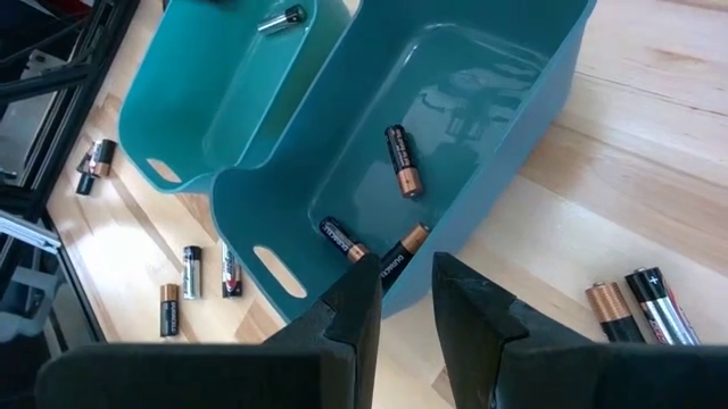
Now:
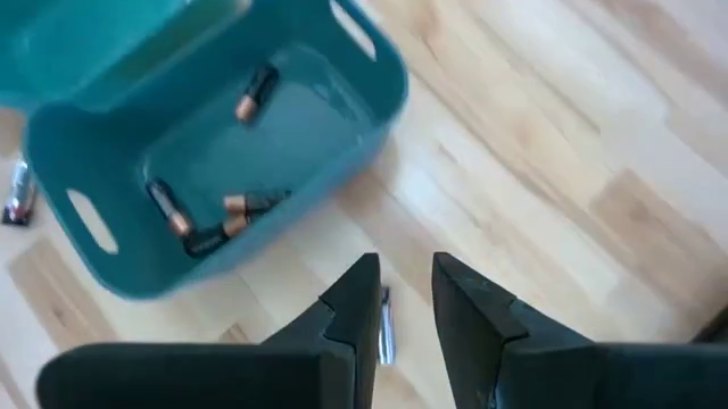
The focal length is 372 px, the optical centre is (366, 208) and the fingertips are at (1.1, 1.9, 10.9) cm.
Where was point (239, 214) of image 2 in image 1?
[416, 227]
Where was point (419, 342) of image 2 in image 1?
out of view
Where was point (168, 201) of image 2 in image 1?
[343, 235]
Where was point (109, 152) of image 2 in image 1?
[280, 204]
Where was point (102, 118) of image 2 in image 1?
[266, 172]
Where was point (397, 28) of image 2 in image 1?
out of view
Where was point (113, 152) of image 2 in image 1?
[282, 203]
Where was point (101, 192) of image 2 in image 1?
[281, 243]
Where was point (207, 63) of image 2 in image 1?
[341, 81]
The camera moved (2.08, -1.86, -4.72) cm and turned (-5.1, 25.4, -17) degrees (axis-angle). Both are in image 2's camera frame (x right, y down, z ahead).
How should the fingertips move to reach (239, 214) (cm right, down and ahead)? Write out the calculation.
Match in image 1: (416, 227)
Lens distortion: small
Without the rotation = (416, 227) rotated by (5.1, -25.4, 17) degrees = (246, 183)
Shift in y = 183 - 214 = -31 px
Pixels from centre = 183 - 208 = -25 px
Depth = (focal length * move down - pixels from centre * move ahead) / shift = (372 * (-1.86) - (-25) * (-4.72)) / (-31) = (-691.92 - 118) / (-31) = -809.92 / (-31) = 26.1 cm
Right of the camera = (x - centre x) * depth / focal length = (239 - 366) * 26.1 / 372 = -8.9 cm
Down from the camera = (y - centre y) * depth / focal length = (214 - 208) * 26.1 / 372 = 0.4 cm
Offset = (right, down, depth) - fingertips = (-8.9, 0.4, 26.1) - (1.1, 1.9, 10.9) = (-10.0, -1.5, 15.2) cm
Between the fingers? no
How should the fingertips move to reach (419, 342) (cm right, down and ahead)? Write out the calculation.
Match in image 1: out of view, so can't triangulate
Depth ~ 25.2 cm
Right of the camera = (x - centre x) * depth / focal length = (419 - 366) * 25.2 / 372 = 3.6 cm
Down from the camera = (y - centre y) * depth / focal length = (342 - 208) * 25.2 / 372 = 9.1 cm
Offset = (right, down, depth) - fingertips = (3.6, 9.1, 25.2) - (1.1, 1.9, 10.9) = (2.5, 7.2, 14.3) cm
Between the fingers? no
